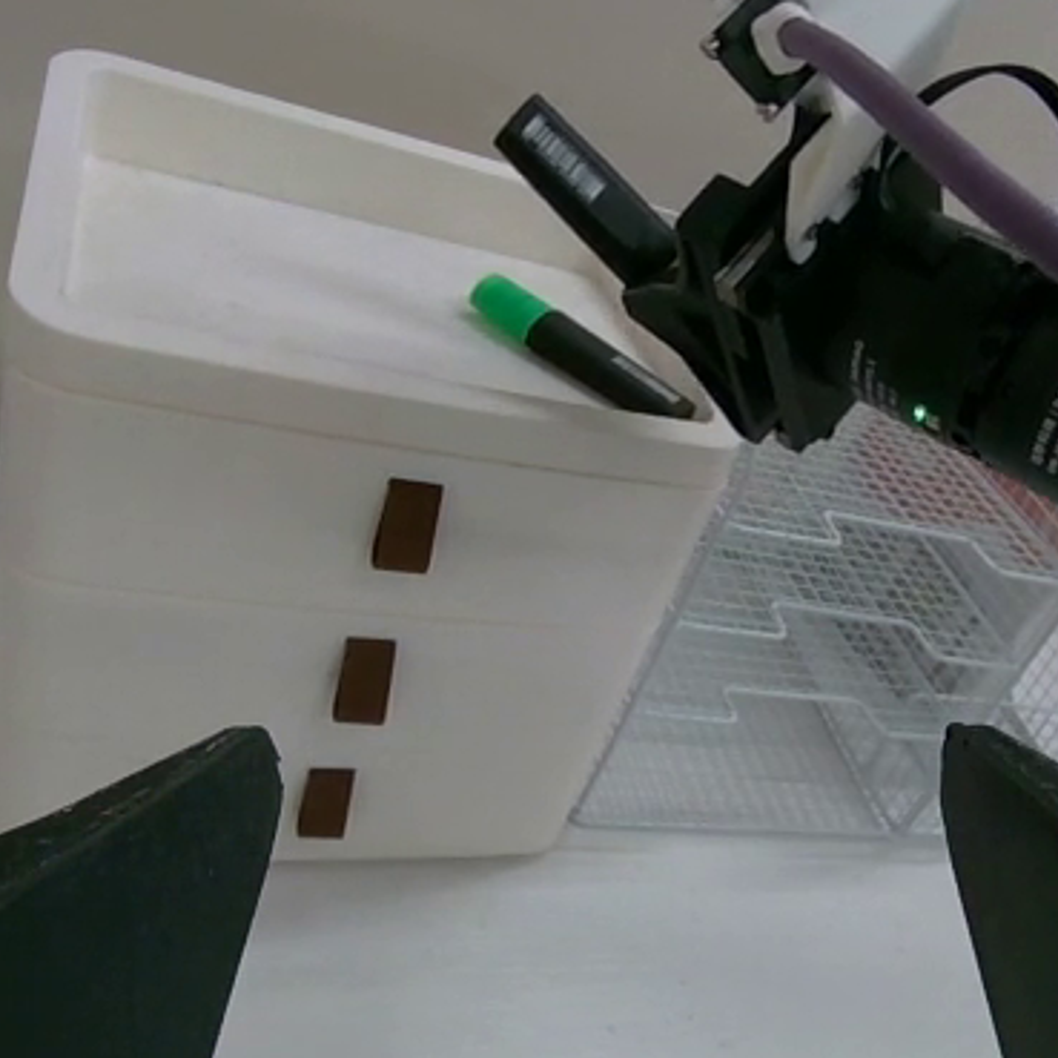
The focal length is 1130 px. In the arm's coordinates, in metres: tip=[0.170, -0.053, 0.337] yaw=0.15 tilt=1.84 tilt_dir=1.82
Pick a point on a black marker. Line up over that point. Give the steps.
Black marker: at (572, 348)
Where the gripper would land: below the image
Gap right in the image ≈ 0.003 m
Gap up in the image ≈ 0.331 m
Image right, in the arm's axes = (cos(yaw), sin(yaw)) = (cos(0.15), sin(0.15)) = (0.989, 0.149)
Image up, in the arm's axes = (-sin(yaw), cos(yaw)) = (-0.149, 0.989)
Move = gap right · image right + gap up · image up = 0.003 · (0.989, 0.149) + 0.331 · (-0.149, 0.989) = (-0.046, 0.328) m
New position = tip + move = (0.170, -0.053) + (-0.046, 0.328) = (0.124, 0.275) m
Distance to move = √((-0.046)² + 0.328²) = 0.331 m
Lined up already (within 0.02 m)? 0.331 ≥ 0.02, so no
